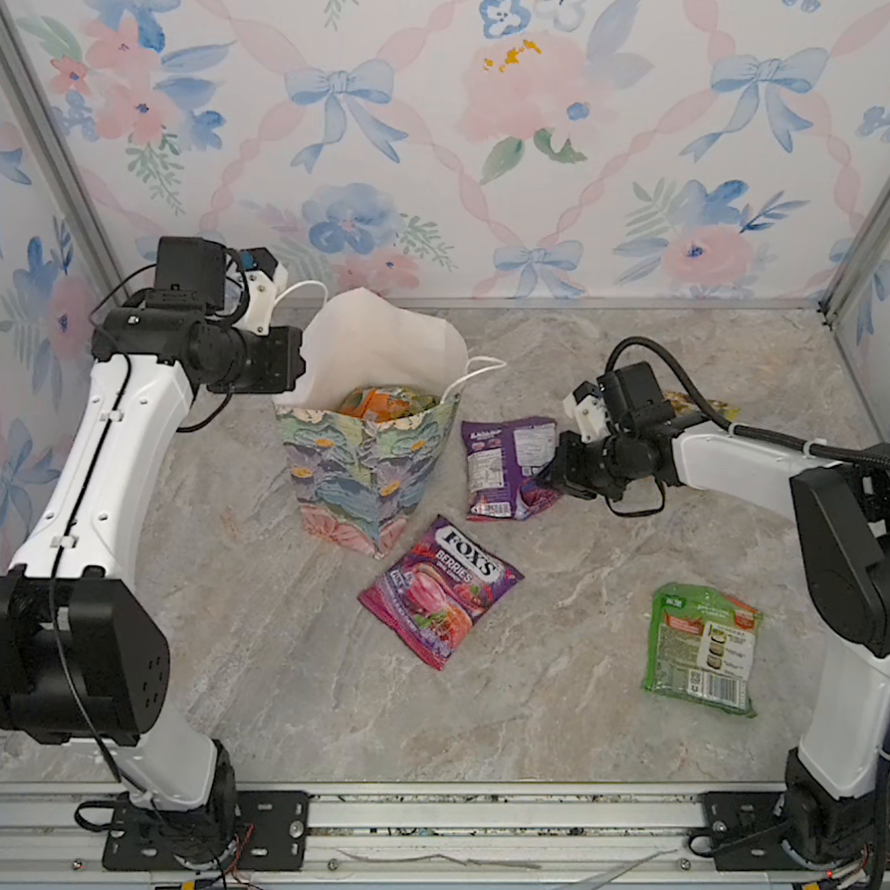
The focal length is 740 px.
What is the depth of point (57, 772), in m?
0.793
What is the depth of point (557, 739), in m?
0.817
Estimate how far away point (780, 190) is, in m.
1.108
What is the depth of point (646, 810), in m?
0.780
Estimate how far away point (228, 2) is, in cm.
90.6
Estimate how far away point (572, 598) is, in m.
0.918
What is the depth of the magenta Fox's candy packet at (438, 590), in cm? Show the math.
Physical span ≈ 11.5 cm
Edge pixels: (401, 558), (474, 621)
Span in the image = √((474 − 401)² + (621 − 558)²) = 96 px
Distance = focal length × physical span / span in the image = 740 × 11.5 / 96 = 88.6 cm
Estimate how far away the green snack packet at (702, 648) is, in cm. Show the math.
Physical span ≈ 12.6 cm
Edge pixels: (647, 644), (757, 653)
Span in the image = √((757 − 647)² + (653 − 644)²) = 110 px
Distance = focal length × physical span / span in the image = 740 × 12.6 / 110 = 84.8 cm
